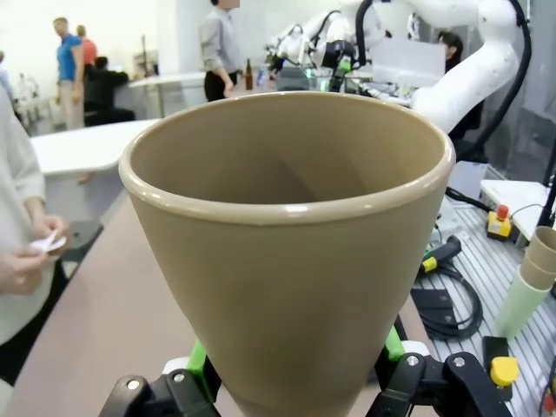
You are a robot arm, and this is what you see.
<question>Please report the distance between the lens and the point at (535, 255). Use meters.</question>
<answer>I'd estimate 0.427 meters.</answer>
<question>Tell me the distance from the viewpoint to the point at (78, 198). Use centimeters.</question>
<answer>I'd estimate 257.7 centimeters.</answer>
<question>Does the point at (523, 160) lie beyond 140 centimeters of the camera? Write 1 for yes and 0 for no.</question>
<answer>1</answer>
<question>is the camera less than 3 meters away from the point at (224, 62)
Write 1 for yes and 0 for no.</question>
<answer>1</answer>
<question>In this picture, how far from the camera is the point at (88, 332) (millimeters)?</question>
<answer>Approximately 401 millimeters.</answer>
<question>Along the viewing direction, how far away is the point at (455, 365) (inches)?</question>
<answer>3.3 inches from the camera.</answer>
